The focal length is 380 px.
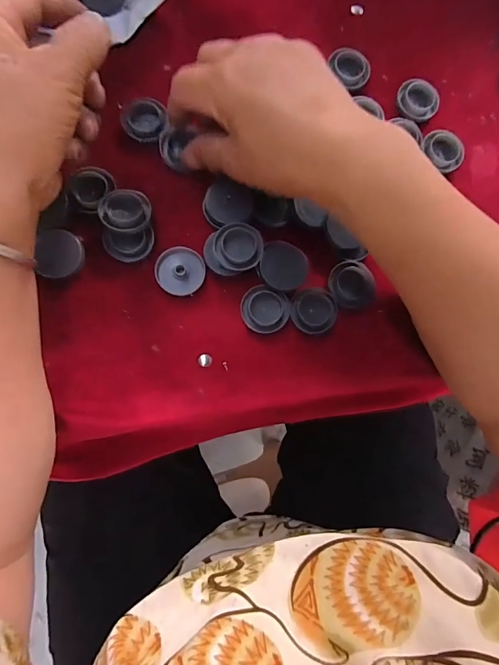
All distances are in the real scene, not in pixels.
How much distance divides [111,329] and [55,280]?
0.05m

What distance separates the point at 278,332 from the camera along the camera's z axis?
0.866ft

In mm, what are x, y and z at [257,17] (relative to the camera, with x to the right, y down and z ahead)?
(7, -247, 295)

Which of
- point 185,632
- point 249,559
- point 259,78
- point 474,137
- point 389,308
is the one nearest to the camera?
point 259,78

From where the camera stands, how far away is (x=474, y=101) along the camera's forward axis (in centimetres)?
31.0

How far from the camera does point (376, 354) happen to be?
27.2 centimetres

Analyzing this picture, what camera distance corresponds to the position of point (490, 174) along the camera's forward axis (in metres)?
0.31

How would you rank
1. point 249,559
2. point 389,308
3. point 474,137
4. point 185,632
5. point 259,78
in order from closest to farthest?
point 259,78
point 185,632
point 249,559
point 389,308
point 474,137

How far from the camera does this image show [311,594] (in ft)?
0.76

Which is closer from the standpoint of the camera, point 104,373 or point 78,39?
point 78,39

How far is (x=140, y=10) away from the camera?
0.28 m

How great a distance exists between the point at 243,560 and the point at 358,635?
0.08 m

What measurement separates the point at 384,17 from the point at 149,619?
478 millimetres

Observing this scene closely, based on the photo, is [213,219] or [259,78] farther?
[213,219]

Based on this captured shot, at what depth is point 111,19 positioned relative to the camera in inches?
10.95

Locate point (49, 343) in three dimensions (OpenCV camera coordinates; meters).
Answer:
(-0.129, 0.007, 0.243)

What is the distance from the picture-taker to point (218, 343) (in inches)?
10.28

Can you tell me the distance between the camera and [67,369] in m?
0.24

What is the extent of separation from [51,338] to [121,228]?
3.36 inches

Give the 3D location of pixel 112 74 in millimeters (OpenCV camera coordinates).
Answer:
(-103, -193, 282)

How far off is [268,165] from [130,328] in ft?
0.45

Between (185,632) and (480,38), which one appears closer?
(185,632)

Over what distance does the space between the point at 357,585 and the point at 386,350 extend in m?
0.15
